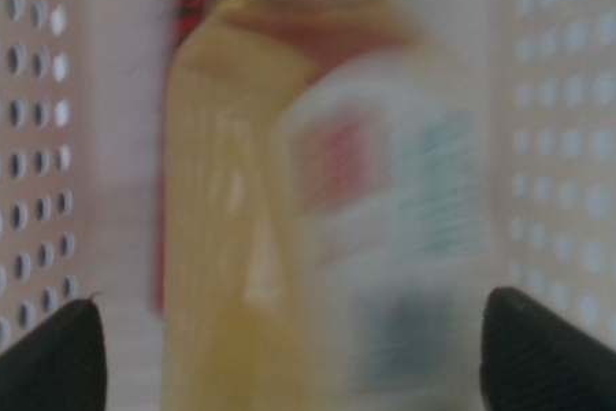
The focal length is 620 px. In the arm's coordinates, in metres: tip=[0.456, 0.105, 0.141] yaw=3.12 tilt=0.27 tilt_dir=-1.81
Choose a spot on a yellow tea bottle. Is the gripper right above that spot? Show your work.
Yellow tea bottle: pixel (285, 196)
Spot straight below the gripper: (283, 310)
Error right in the picture ≈ 0.001 m
Error up in the picture ≈ 0.025 m
Picture right, in the arm's axes = (cos(yaw), sin(yaw)) = (cos(3.12), sin(3.12)) = (-1.000, 0.022)
Picture up, in the arm's axes = (-sin(yaw), cos(yaw)) = (-0.022, -1.000)
Move = error right × picture right + error up × picture up = 0.001 × (-1.000, 0.022) + 0.025 × (-0.022, -1.000) = (-0.002, -0.025) m
Goal = tip + move = (0.456, 0.105) + (-0.002, -0.025) = (0.454, 0.080) m
Distance to move = √((-0.002)² + (-0.025)²) = 0.025 m
Lined up (within 0.02 m)? 0.025 ≥ 0.02, so no
